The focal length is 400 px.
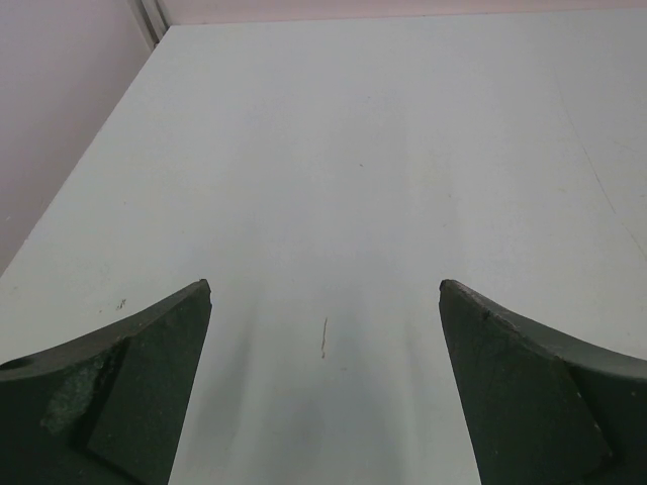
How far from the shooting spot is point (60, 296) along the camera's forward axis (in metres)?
0.273

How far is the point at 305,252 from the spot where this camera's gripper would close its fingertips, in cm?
12.6

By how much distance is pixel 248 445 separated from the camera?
0.206 m

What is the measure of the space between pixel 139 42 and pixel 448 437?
1.819 ft

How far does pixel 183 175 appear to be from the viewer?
0.334 meters

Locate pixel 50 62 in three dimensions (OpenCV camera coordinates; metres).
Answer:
(-0.266, -0.176, 0.375)

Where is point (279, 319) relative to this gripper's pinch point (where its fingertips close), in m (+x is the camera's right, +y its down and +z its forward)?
(-0.028, 0.028, 0.097)

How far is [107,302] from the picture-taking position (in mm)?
266

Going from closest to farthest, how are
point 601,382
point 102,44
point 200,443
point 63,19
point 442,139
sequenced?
point 601,382
point 200,443
point 442,139
point 63,19
point 102,44

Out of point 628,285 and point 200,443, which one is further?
point 628,285

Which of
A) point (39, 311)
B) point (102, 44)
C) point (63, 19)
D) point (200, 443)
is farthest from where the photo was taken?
point (102, 44)

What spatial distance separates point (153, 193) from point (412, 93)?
250 mm

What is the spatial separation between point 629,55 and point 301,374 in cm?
42.7

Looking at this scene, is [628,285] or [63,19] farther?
[63,19]

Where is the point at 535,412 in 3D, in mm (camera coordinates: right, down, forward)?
(44, 35, 82)

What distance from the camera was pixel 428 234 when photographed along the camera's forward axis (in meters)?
0.274

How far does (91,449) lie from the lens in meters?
0.076

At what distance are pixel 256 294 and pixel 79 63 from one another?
1.127ft

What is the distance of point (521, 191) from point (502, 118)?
0.086 meters

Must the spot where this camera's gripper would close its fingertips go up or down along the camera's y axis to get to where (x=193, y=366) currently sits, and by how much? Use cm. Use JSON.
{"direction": "down", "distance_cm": 2.3}

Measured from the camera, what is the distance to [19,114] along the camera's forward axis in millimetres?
347

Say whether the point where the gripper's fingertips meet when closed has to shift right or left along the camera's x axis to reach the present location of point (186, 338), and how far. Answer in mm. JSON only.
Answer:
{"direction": "left", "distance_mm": 43}

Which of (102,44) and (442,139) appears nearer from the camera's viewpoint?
(442,139)

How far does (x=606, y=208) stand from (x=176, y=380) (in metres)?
0.293

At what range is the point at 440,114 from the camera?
13.72 inches

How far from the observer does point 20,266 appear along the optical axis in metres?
0.292

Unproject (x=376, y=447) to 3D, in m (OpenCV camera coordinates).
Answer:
(0.025, 0.102, 0.199)
